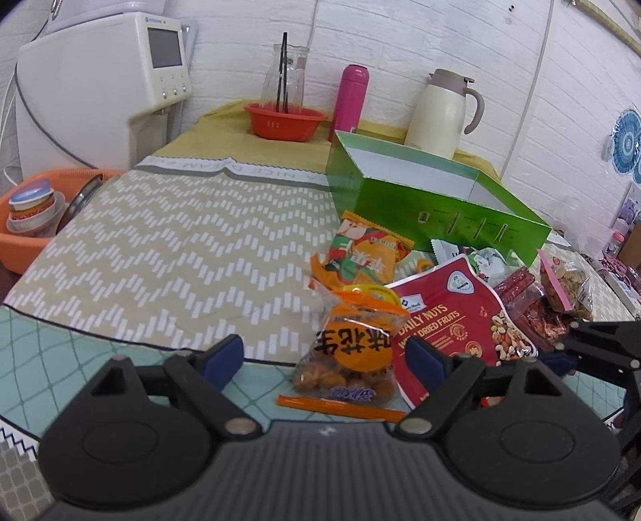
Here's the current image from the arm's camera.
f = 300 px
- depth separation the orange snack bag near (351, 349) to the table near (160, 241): 8.4 centimetres
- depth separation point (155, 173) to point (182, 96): 20.8 centimetres
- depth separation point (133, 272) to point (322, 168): 27.7 centimetres
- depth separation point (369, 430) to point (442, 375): 4.6 centimetres
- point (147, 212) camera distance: 26.8 centimetres
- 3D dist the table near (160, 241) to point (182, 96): 53.1 centimetres
